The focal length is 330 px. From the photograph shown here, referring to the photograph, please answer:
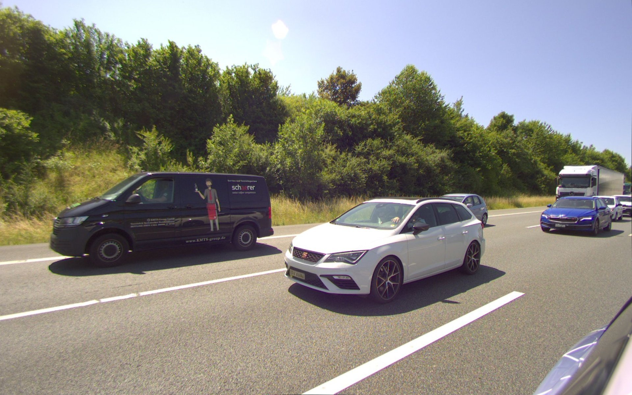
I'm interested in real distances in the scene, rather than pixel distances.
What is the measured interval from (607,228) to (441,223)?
14.1 m

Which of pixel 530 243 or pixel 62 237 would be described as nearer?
pixel 62 237

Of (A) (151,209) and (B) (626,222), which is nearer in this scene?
(A) (151,209)

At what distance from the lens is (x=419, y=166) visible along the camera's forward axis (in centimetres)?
2854

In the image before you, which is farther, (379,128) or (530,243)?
(379,128)

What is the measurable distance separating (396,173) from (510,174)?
28.8 metres

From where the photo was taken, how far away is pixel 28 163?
14190 millimetres

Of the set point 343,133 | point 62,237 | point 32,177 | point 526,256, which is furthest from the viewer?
point 343,133

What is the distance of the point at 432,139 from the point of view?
37.2m

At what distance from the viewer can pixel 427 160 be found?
96.2ft

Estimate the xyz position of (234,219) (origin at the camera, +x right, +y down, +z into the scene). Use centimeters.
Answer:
(-194, 62, 815)

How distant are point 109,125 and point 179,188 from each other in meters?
15.8

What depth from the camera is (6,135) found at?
45.7 feet

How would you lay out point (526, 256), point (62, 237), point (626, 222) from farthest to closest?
point (626, 222) > point (526, 256) > point (62, 237)

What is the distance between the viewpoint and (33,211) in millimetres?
12136

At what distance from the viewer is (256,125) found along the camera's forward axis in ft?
82.6

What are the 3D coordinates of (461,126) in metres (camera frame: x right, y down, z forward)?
(17.71, -7.65, 38.67)

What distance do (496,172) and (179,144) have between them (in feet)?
135

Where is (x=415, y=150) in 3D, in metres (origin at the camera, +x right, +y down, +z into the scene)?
(9.16, -3.69, 28.95)

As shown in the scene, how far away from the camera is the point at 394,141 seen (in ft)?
92.5

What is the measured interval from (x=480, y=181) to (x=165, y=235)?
113 ft

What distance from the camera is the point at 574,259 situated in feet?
24.9

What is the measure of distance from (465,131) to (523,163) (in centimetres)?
1988
